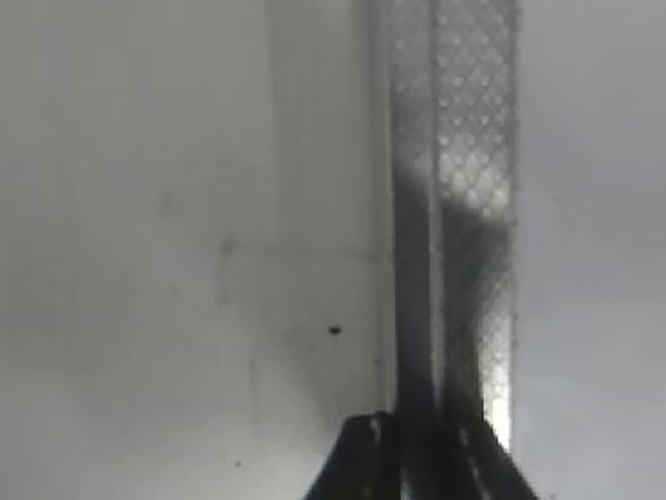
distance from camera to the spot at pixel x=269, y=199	11.5 cm.
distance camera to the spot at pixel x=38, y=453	12.4 cm.
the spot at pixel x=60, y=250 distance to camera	11.6 cm.
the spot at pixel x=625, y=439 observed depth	12.0 cm.
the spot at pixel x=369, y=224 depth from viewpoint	11.1 cm.
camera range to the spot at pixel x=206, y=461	12.5 cm.
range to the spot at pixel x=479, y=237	11.1 cm.
